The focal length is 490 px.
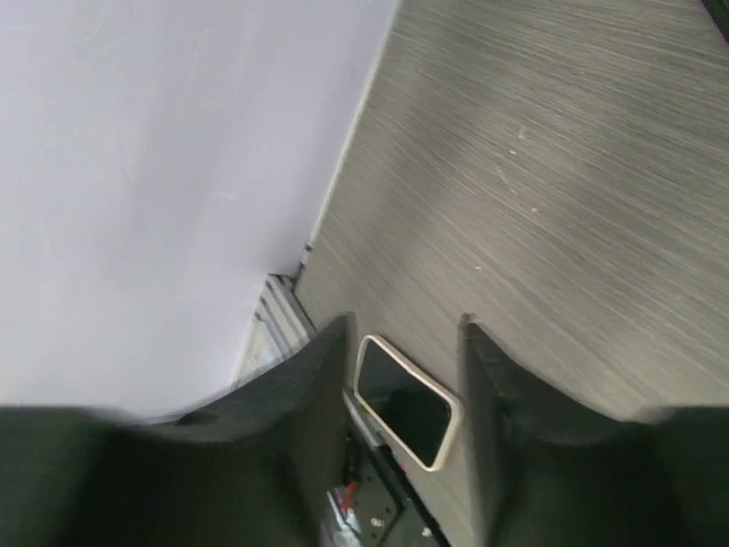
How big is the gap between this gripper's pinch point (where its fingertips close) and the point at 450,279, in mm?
311

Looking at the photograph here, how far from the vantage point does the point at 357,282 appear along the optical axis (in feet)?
1.900

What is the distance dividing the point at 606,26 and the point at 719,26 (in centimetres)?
8.3

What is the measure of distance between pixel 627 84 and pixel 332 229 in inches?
15.26

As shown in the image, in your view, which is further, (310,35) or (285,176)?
(285,176)

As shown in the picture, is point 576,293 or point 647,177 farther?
point 576,293

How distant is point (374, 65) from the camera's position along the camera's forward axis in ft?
1.890

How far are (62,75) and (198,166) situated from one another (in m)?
0.161

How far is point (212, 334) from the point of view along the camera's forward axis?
2.577 feet

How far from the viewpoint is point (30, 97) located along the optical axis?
0.516 m

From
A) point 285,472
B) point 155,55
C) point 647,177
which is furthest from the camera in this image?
point 155,55

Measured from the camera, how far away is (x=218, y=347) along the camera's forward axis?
803 millimetres

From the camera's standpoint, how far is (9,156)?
0.537 meters

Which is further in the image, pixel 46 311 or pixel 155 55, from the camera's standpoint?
pixel 46 311

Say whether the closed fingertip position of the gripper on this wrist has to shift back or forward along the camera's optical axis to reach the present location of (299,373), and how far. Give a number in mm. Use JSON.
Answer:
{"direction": "back", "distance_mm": 48}

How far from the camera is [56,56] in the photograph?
1.664 feet

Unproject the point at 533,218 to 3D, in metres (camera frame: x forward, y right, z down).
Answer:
(0.379, 0.134, -0.044)

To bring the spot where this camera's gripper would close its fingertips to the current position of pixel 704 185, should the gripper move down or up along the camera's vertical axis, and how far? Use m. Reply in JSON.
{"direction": "up", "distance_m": 0.071}

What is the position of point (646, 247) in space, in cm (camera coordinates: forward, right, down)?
(30.4, 18.4, -1.7)

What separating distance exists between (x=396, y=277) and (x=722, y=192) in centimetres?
30.9

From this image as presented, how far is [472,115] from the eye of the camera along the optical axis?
44.0cm

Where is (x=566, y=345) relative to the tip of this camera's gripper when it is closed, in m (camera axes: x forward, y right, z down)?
(0.199, 0.137, 0.036)

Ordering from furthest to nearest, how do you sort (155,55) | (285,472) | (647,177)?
1. (155,55)
2. (647,177)
3. (285,472)

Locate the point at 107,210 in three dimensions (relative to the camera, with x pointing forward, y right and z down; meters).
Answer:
(0.610, -0.300, -0.074)

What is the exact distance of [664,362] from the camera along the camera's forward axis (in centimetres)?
29.0

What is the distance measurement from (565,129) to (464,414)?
253 millimetres

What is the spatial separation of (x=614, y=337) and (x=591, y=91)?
0.178 metres
